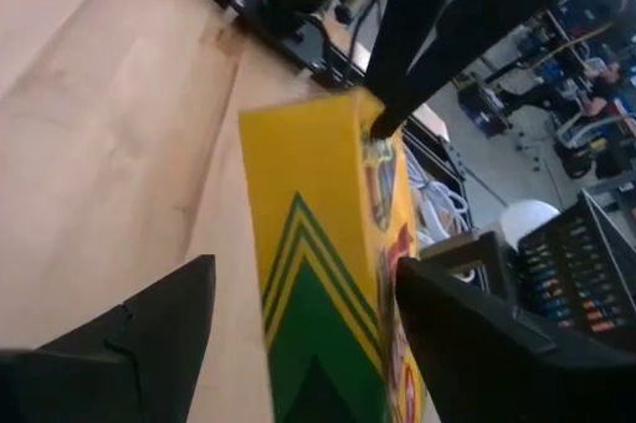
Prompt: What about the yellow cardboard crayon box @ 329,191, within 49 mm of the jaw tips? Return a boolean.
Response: True

